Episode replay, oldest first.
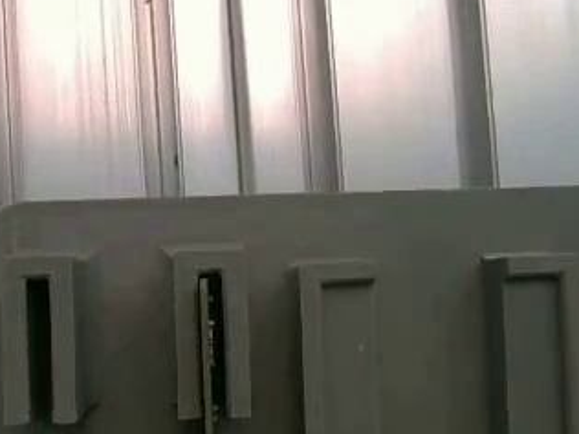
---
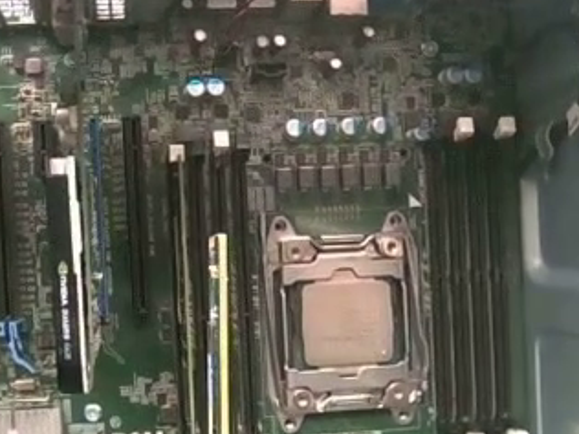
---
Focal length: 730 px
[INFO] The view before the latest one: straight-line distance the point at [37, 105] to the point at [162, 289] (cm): 5.7
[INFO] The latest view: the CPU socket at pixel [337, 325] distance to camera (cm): 34.5
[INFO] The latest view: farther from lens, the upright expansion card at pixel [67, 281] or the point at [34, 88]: point at [34, 88]
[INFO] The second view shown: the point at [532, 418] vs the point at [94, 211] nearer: point at [94, 211]
